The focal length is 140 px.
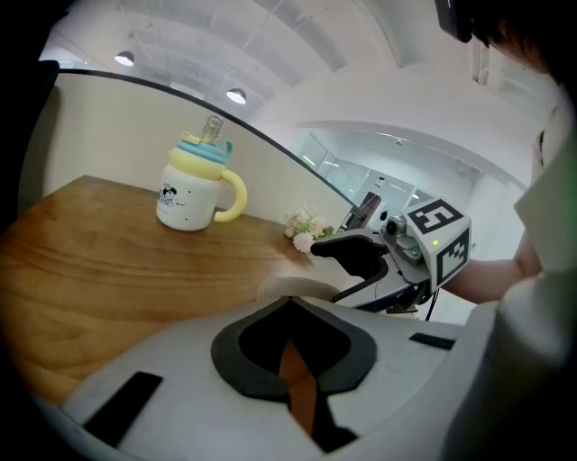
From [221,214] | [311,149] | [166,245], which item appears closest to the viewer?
[166,245]

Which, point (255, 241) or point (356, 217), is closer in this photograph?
point (255, 241)

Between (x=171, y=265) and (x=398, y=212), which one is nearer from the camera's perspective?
(x=171, y=265)

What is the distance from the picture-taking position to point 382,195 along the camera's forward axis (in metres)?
2.795

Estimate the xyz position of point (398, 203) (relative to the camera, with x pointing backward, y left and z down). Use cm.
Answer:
(-252.9, -242.7, -58.9)

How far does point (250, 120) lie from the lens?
4053mm

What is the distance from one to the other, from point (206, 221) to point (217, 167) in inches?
4.49

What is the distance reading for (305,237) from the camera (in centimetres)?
41.4

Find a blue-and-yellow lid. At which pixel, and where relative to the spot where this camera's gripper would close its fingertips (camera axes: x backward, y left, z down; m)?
(199, 152), offset (-0.068, 0.153, -0.179)

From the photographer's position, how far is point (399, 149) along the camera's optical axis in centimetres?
234.9

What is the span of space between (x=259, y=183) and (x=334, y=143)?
156.11 inches

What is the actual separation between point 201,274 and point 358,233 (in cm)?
24.3

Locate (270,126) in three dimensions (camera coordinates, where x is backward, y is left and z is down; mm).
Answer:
(-3210, 545, -2880)

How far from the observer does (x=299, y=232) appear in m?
0.431

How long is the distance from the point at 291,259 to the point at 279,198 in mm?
276

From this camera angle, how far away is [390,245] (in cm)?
15.0

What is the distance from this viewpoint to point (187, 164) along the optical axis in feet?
0.577

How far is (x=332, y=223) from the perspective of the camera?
872mm
